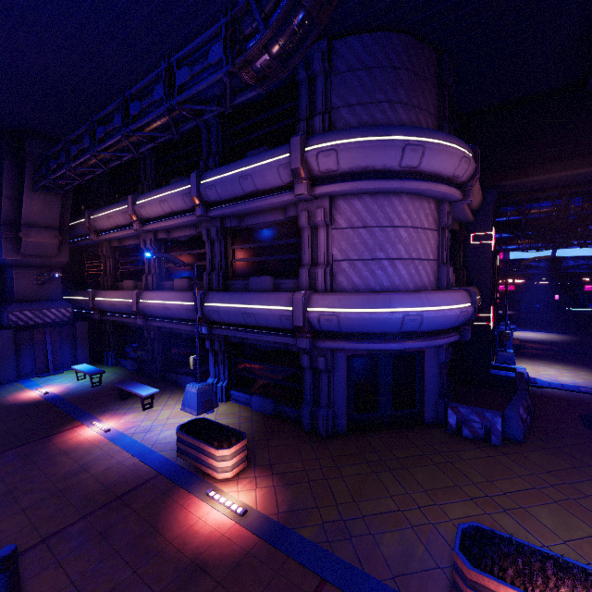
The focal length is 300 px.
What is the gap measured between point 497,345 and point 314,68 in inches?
678

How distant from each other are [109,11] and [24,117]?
8.85 m

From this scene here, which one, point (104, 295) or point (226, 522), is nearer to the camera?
point (226, 522)

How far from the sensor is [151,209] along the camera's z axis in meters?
13.6

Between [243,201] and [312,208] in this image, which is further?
[243,201]

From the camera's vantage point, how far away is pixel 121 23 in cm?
866

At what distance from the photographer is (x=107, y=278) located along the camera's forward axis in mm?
17922

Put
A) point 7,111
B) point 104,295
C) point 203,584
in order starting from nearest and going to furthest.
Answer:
point 203,584 → point 7,111 → point 104,295

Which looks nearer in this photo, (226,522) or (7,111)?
(226,522)

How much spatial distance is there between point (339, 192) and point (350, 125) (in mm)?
2149

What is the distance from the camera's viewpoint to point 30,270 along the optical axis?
1669 cm

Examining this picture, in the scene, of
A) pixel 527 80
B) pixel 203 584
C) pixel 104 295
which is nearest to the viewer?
pixel 203 584

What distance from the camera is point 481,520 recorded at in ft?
20.4

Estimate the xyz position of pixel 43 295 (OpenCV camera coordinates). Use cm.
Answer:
(-1469, -3, 1719)

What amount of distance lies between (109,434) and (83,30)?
12678mm

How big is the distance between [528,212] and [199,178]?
16.3 metres

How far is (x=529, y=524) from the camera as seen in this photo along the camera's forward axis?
6082 millimetres

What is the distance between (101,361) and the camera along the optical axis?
19.5 metres

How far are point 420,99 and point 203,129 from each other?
837 cm

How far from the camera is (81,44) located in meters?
9.41

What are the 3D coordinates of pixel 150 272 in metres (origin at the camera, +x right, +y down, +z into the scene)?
(-7.64, -1.24, 15.53)

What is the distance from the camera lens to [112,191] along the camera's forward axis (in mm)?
17859

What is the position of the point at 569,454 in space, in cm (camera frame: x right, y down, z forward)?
(781, 453, 845)
